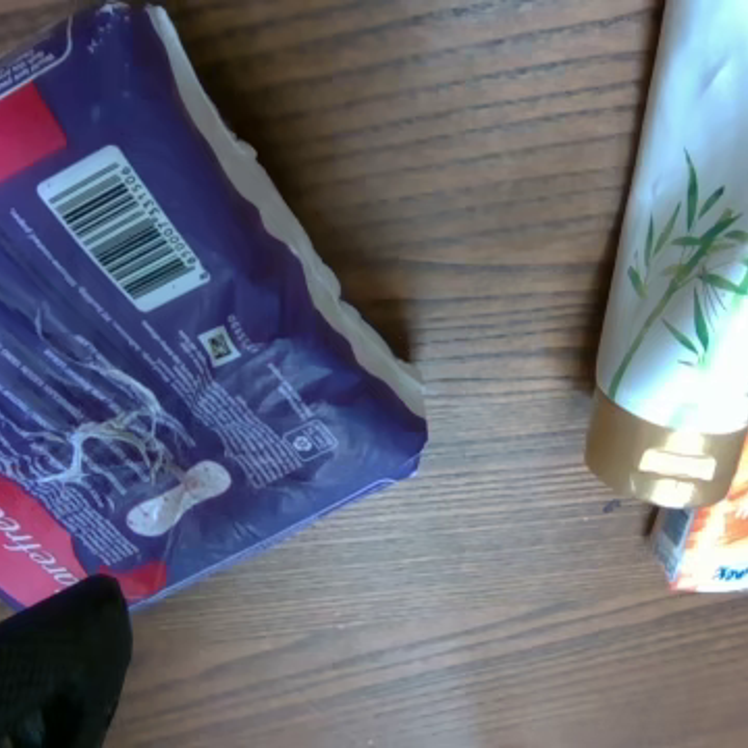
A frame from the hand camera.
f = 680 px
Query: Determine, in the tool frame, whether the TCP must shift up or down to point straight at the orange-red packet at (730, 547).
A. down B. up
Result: A
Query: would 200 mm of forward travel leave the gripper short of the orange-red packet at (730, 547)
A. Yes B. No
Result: B
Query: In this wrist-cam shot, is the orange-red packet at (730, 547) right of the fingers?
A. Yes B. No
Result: A
